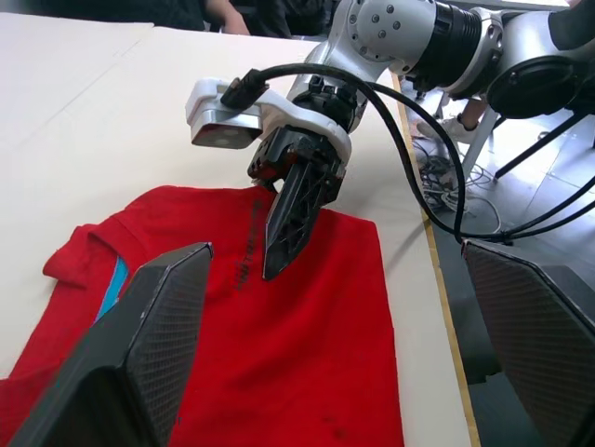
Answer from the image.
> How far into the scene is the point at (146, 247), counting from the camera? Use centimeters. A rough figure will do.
Around 26 cm.
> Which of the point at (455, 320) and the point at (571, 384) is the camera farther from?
The point at (455, 320).
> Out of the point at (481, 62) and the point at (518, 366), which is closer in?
The point at (518, 366).
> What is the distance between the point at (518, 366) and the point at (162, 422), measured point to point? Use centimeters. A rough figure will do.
Around 7 cm.
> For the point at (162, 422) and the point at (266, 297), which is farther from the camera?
The point at (266, 297).
